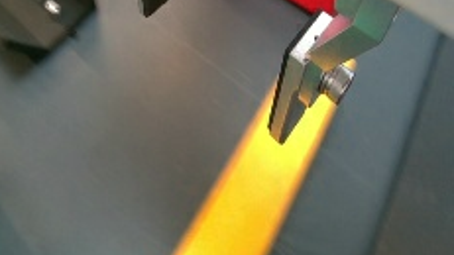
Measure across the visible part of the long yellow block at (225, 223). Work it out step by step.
Physical size: about 4.0 cm
Opposite edges: (201, 211), (269, 245)
Apparent size = sqrt((269 - 201)^2 + (245 - 211)^2) = 76 px
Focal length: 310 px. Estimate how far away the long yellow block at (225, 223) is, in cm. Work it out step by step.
Depth = focal length * physical size / apparent size = 310 * 4.0 / 76 = 16.3 cm
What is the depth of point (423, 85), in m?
0.262
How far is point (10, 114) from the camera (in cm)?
24.5
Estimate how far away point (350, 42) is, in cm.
9.4
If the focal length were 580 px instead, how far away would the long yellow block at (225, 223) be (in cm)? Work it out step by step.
Depth = focal length * physical size / apparent size = 580 * 4.0 / 76 = 30.5 cm
